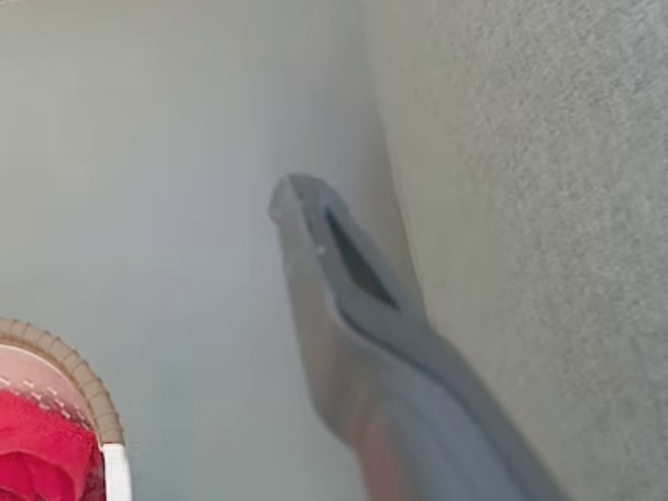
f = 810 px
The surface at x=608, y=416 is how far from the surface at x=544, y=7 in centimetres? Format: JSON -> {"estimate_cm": 10.5}
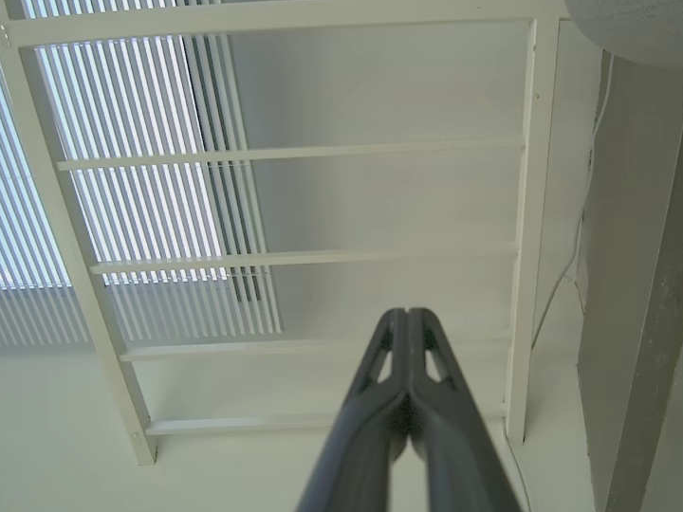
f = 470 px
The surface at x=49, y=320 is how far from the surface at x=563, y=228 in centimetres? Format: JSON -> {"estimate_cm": 131.9}
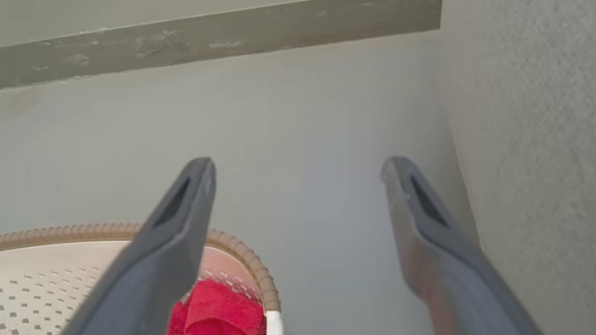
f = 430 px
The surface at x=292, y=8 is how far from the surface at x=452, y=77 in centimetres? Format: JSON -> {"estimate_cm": 30.5}
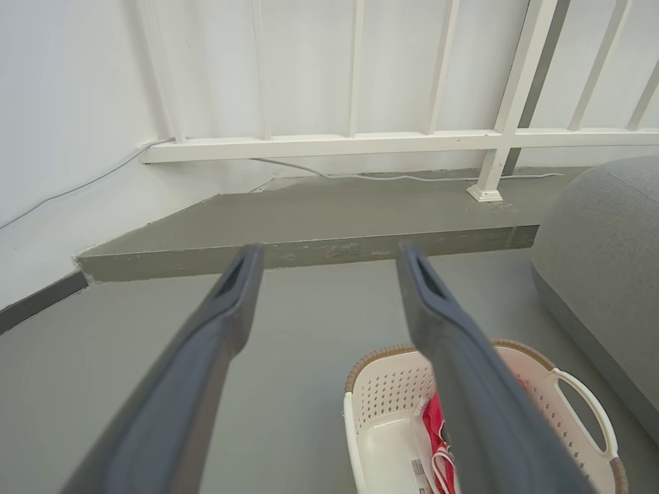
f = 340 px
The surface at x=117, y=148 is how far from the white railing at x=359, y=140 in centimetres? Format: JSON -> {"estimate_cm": 51.0}
